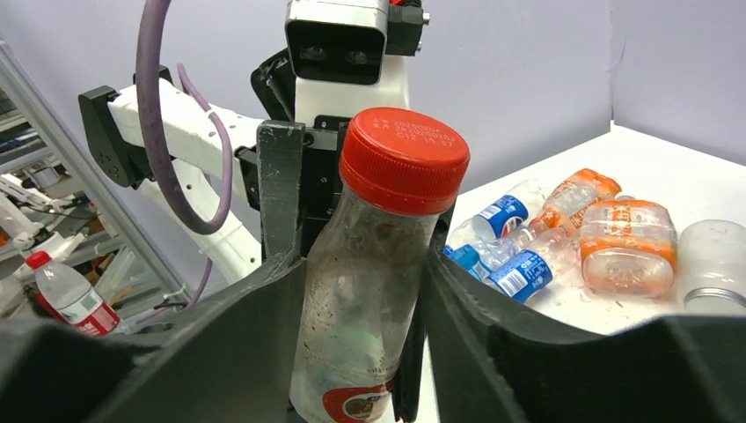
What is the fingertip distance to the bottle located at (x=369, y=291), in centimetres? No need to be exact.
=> 2
